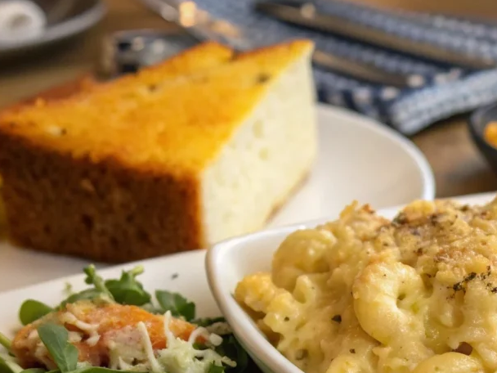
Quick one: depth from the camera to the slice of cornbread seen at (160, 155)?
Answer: approx. 463 mm
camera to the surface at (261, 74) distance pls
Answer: approx. 536 mm
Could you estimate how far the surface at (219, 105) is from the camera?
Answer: approx. 498 mm
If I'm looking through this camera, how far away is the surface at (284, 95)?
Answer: approx. 542 mm
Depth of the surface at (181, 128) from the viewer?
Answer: approx. 482 mm
